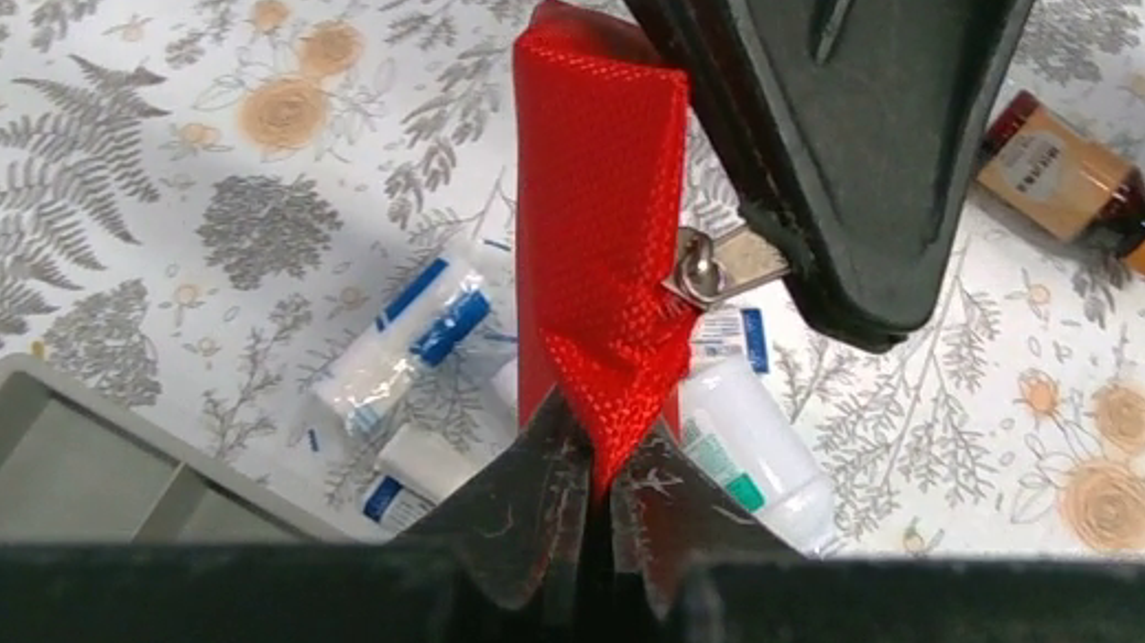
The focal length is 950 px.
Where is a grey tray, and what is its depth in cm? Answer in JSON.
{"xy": [47, 465], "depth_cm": 38.7}
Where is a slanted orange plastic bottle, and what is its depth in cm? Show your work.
Location: (1051, 172)
Edges: (1055, 237), (1114, 152)
Apparent span = √((1114 - 1055)² + (237 - 152)²) = 103 px
True span ≈ 4.4 cm
Distance = focal length · true span / apparent span = 950 · 4.4 / 103 = 40.6 cm
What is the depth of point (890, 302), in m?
0.116
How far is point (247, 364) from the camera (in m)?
0.407
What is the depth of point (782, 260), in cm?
11.9
